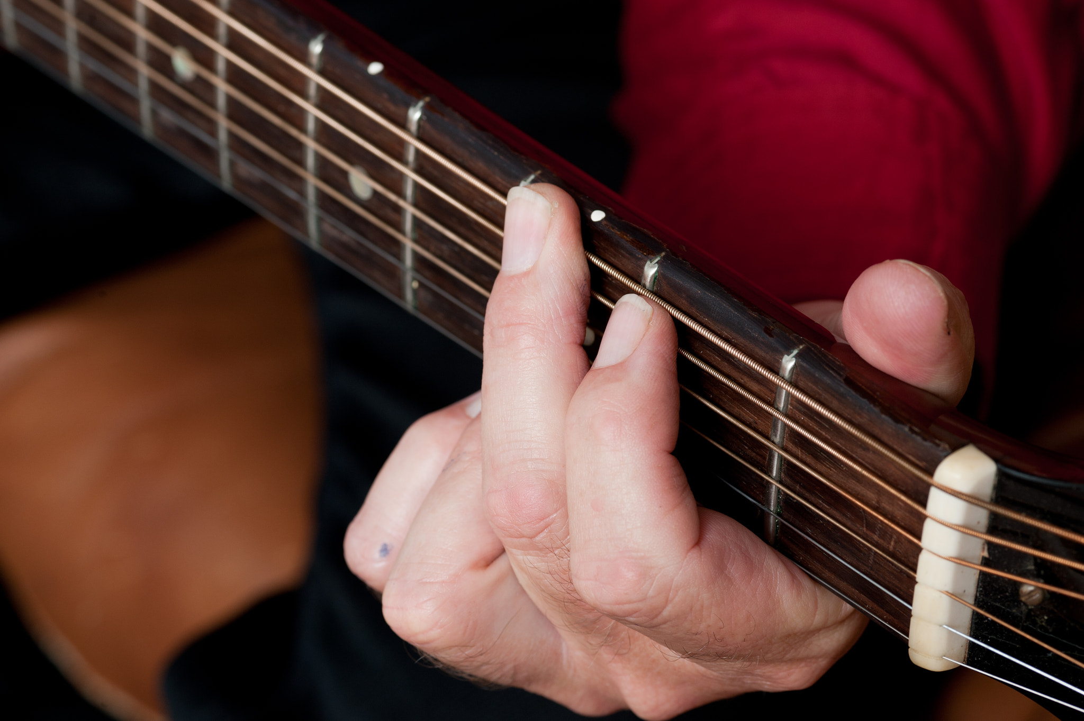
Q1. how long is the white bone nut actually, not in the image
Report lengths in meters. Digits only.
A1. 0.042

